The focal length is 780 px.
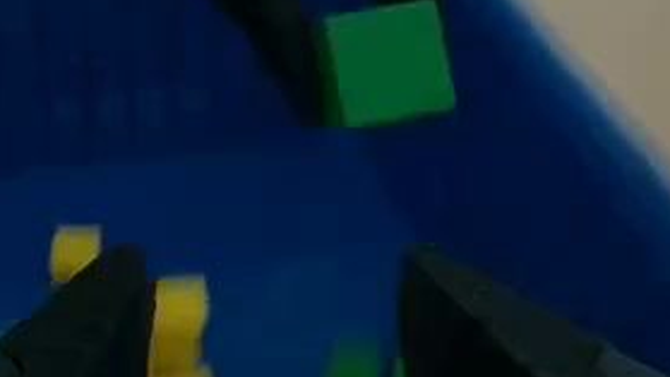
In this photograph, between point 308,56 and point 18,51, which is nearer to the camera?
point 308,56

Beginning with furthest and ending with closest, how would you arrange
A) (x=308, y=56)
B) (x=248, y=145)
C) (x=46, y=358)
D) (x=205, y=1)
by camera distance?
1. (x=248, y=145)
2. (x=205, y=1)
3. (x=308, y=56)
4. (x=46, y=358)

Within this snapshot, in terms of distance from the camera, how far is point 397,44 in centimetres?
22.5

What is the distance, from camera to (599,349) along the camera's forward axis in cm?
7.9

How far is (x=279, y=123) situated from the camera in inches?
25.16

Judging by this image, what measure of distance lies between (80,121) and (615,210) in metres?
0.36

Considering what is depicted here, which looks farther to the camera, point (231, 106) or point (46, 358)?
point (231, 106)

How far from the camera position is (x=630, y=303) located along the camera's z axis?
429 millimetres

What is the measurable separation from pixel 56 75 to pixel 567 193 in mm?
335

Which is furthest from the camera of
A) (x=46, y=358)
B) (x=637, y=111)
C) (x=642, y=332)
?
(x=637, y=111)

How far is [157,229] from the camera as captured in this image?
0.56 meters

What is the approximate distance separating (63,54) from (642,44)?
2.005 feet

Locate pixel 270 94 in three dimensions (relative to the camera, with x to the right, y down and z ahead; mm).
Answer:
(-53, -74, 609)

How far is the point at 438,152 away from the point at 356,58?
0.35m

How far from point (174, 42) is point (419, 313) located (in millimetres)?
475

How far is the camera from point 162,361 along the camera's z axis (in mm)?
473

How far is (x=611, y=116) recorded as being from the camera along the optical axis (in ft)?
1.44

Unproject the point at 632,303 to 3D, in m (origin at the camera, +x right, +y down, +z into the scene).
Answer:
(0.145, 0.057, 0.428)

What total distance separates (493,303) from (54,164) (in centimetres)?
53.9

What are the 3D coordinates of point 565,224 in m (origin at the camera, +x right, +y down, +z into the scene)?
(0.124, 0.019, 0.463)

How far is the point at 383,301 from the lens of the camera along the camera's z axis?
57.1 cm

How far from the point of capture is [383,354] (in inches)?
21.38

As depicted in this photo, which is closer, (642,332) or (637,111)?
(642,332)
